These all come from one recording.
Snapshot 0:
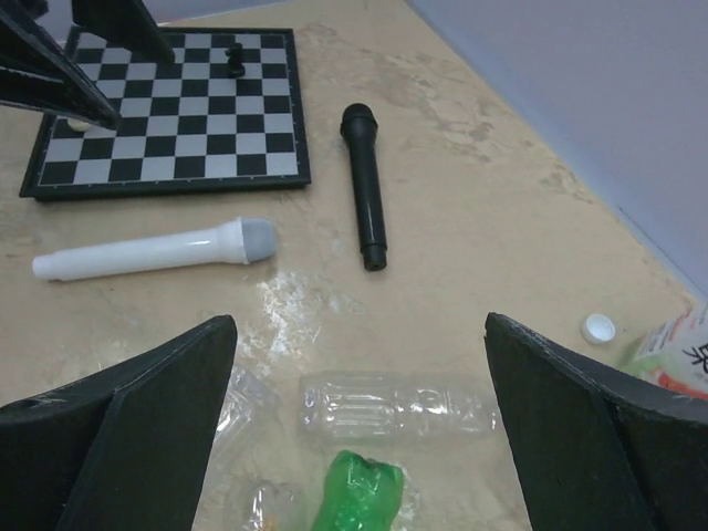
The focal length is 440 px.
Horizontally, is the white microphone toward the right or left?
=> Left
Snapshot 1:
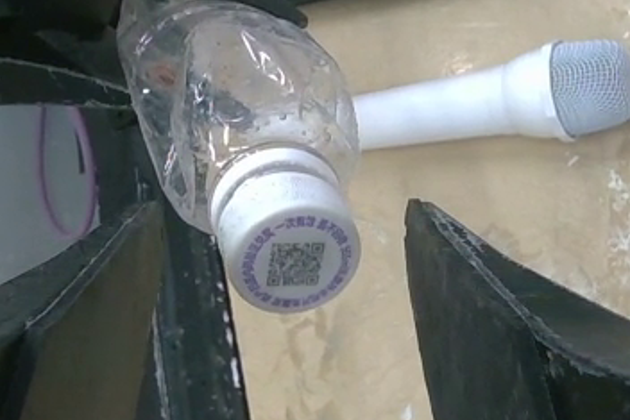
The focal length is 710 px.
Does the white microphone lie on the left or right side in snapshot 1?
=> Right
